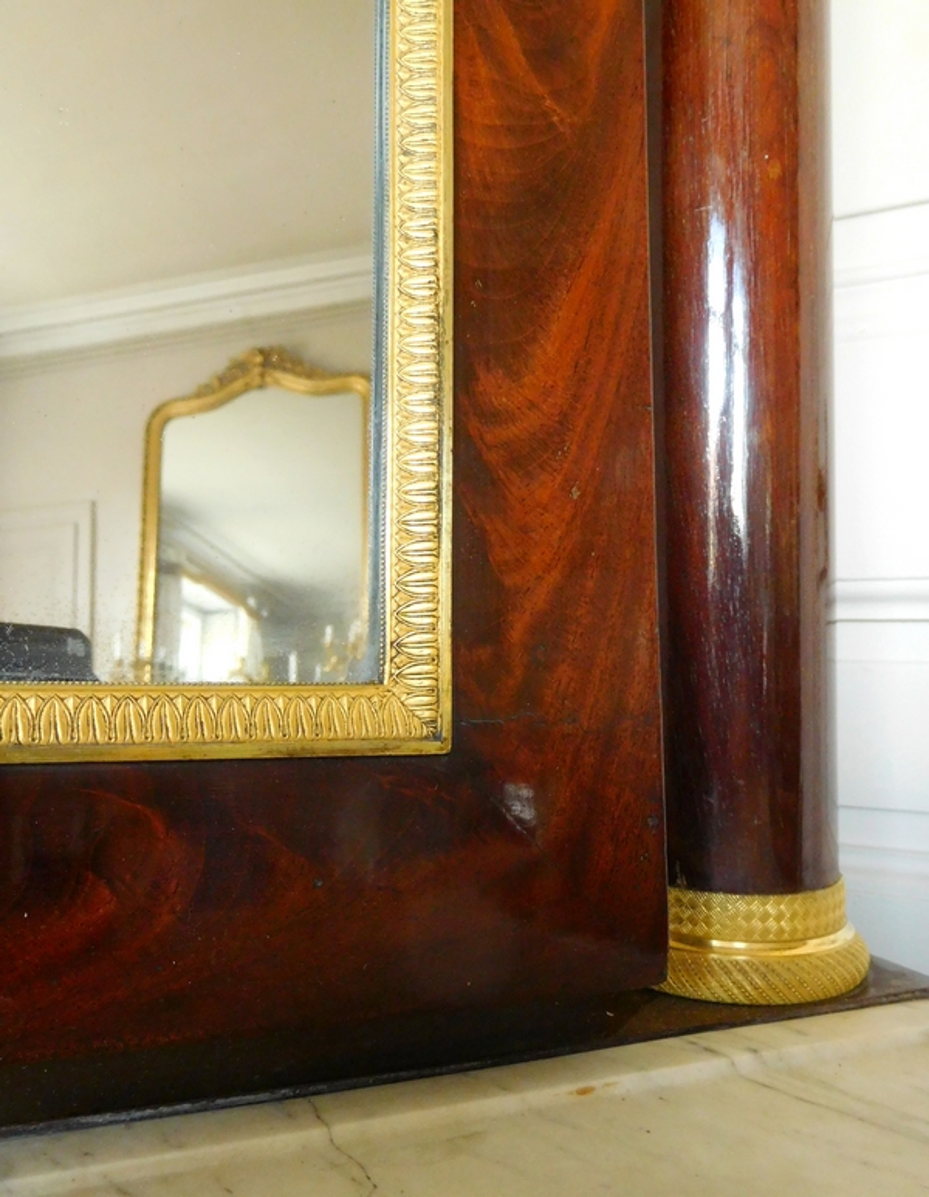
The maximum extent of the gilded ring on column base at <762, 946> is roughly 0.100 metres.
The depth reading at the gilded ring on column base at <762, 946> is 0.700 metres.
